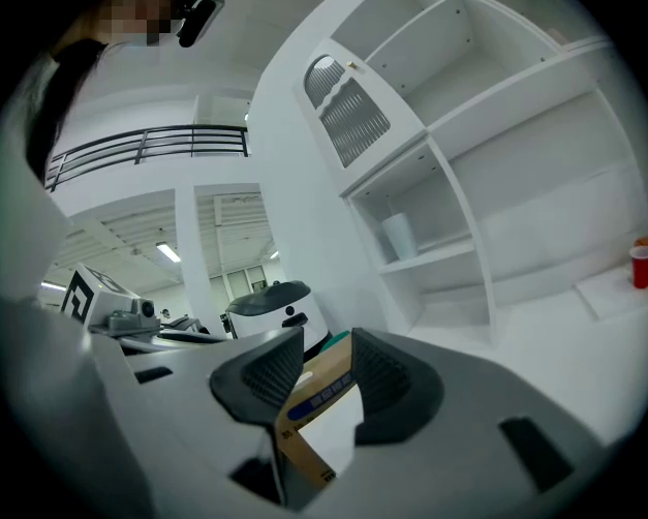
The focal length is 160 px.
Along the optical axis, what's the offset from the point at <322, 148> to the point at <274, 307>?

Approximately 34.5cm.

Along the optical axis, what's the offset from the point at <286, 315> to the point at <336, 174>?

Approximately -37.9cm.

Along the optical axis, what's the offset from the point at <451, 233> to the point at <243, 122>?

Approximately 155.6cm.

